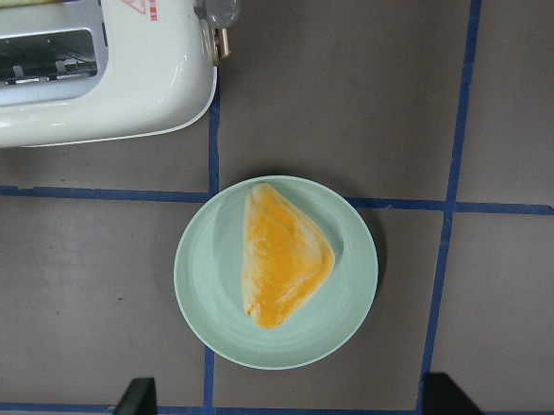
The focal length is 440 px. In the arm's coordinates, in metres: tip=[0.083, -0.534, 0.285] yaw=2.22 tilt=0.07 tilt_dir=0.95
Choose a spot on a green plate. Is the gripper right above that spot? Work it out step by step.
Green plate: at (210, 245)
Where the gripper would land: (262, 249)
Error right in the picture ≈ -0.049 m
Error up in the picture ≈ -0.004 m
Picture right, in the arm's axes = (cos(yaw), sin(yaw)) = (cos(2.22), sin(2.22)) = (-0.605, 0.797)
Picture up, in the arm's axes = (-sin(yaw), cos(yaw)) = (-0.797, -0.605)
Move = error right × picture right + error up × picture up = -0.049 × (-0.605, 0.797) + (-0.004) × (-0.797, -0.605) = (0.033, -0.037) m
New position = tip + move = (0.083, -0.534) + (0.033, -0.037) = (0.116, -0.571) m
Distance to move = √(0.033² + (-0.037)²) = 0.050 m
Lined up (within 0.02 m)? 0.050 ≥ 0.02, so no
